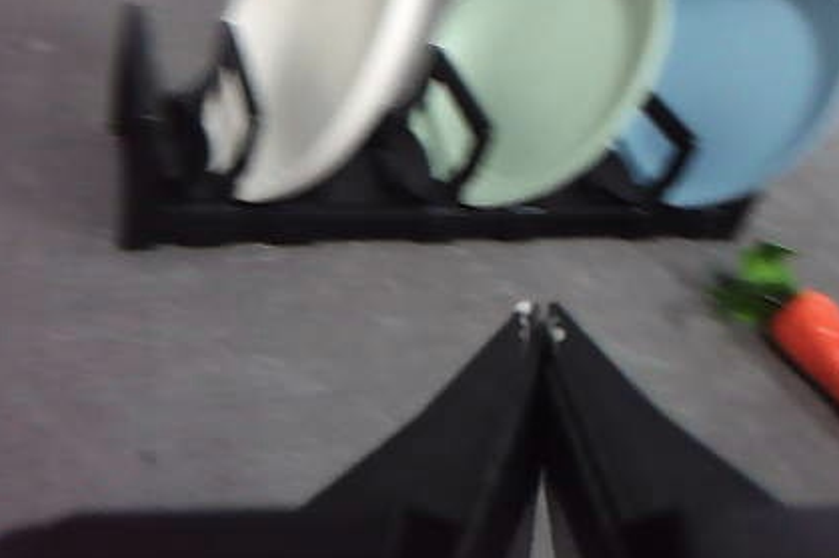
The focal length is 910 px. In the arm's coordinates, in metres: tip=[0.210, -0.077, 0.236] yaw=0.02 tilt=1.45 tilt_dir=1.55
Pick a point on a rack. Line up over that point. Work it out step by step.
Rack: at (385, 195)
Spot straight below the gripper: below the image
Gap right in the image ≈ -0.030 m
Gap up in the image ≈ 0.368 m
Image right, in the arm's axes = (cos(yaw), sin(yaw)) = (cos(0.02), sin(0.02)) = (1.000, 0.020)
Image up, in the arm's axes = (-sin(yaw), cos(yaw)) = (-0.020, 1.000)
Move = gap right × image right + gap up × image up = -0.030 × (1.000, 0.020) + 0.368 × (-0.020, 1.000) = (-0.037, 0.367) m
Target = tip + move = (0.210, -0.077) + (-0.037, 0.367) = (0.173, 0.290) m
Length of the move = √((-0.037)² + 0.367²) = 0.369 m
Lined up before moving (within 0.02 m)? 0.369 ≥ 0.02, so no
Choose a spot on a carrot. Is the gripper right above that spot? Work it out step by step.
Carrot: at (807, 325)
Spot straight below the gripper: below the image
Gap right in the image ≈ 0.226 m
Gap up in the image ≈ 0.319 m
Image right, in the arm's axes = (cos(yaw), sin(yaw)) = (cos(0.02), sin(0.02)) = (1.000, 0.020)
Image up, in the arm's axes = (-sin(yaw), cos(yaw)) = (-0.020, 1.000)
Move = gap right × image right + gap up × image up = 0.226 × (1.000, 0.020) + 0.319 × (-0.020, 1.000) = (0.220, 0.324) m
Target = tip + move = (0.210, -0.077) + (0.220, 0.324) = (0.430, 0.247) m
Length of the move = √(0.220² + 0.324²) = 0.392 m
Lined up (within 0.02 m)? 0.392 ≥ 0.02, so no
